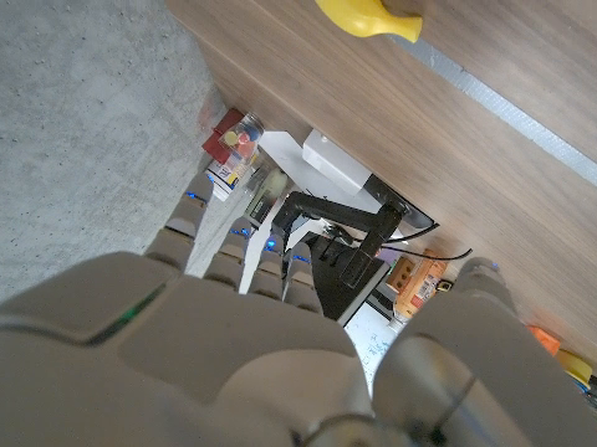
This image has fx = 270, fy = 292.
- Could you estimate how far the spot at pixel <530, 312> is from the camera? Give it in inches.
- The spot at pixel <530, 312> sits about 20.0 in away.
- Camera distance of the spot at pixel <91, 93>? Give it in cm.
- About 46.2 cm from the camera.
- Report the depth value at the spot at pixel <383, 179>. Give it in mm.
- Its depth is about 471 mm.
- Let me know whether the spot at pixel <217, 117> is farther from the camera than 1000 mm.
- No.
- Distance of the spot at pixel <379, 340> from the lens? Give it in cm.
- I'd say 159.4 cm.
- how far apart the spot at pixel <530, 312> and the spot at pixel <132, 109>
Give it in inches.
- That's roughly 33.3 in.
